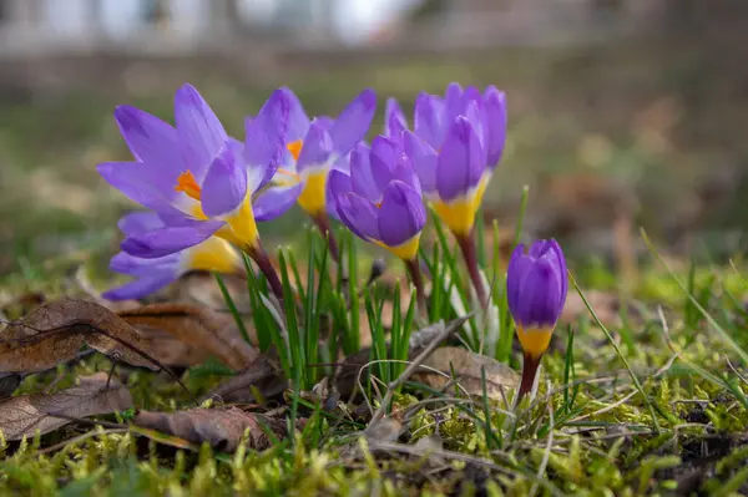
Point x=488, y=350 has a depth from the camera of 417 millimeters.
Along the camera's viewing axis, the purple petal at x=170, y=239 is 351 millimeters out.
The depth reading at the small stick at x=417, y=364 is 361 millimeters.
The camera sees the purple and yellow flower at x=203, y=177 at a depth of 369 millimeters.
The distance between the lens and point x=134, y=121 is 367 millimeters.
